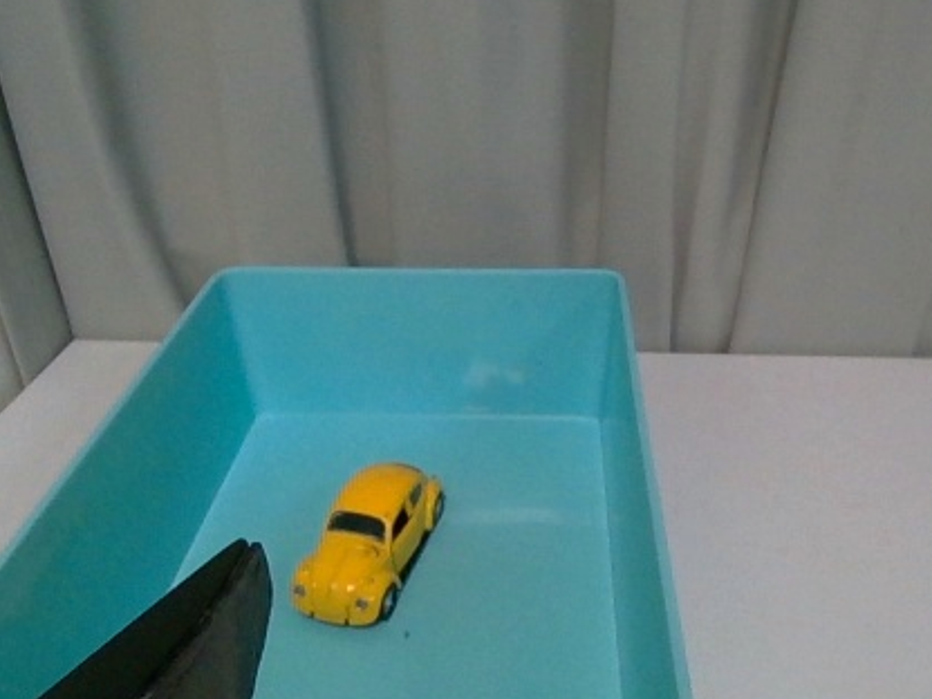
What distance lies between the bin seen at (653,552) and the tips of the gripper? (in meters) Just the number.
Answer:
0.226
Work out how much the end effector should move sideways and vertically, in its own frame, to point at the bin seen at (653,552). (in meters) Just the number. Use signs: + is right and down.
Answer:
[0.034, 0.150]
